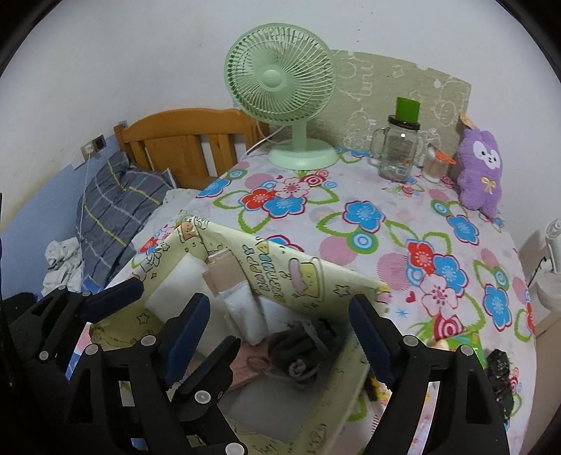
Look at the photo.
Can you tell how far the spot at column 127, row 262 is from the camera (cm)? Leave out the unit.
67
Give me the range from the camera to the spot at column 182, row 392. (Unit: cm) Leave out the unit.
7
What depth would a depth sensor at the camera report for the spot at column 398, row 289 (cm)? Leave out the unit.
24
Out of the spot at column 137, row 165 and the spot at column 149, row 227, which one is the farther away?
spot at column 137, row 165
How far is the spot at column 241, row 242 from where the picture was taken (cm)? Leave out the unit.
19
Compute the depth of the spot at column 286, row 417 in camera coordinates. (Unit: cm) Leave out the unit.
15
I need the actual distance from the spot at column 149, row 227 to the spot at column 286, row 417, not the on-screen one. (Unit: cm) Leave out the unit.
53
